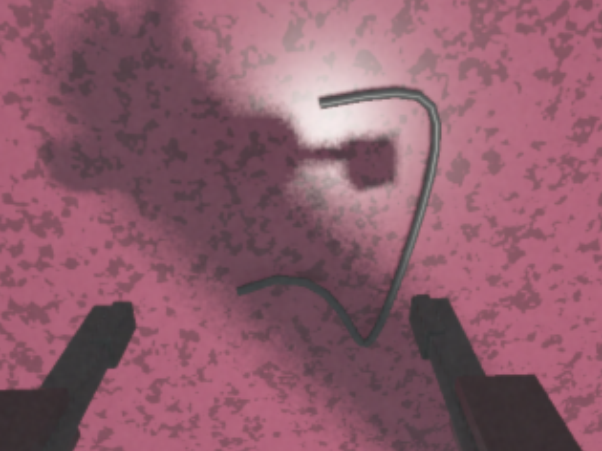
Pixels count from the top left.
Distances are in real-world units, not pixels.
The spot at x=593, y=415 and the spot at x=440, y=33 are 11.7 in apart.
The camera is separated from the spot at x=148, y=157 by 9.2 in.
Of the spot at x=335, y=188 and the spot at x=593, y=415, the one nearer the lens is the spot at x=335, y=188.
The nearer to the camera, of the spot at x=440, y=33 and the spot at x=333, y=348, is the spot at x=440, y=33.
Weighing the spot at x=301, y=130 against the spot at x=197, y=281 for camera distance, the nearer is the spot at x=301, y=130.
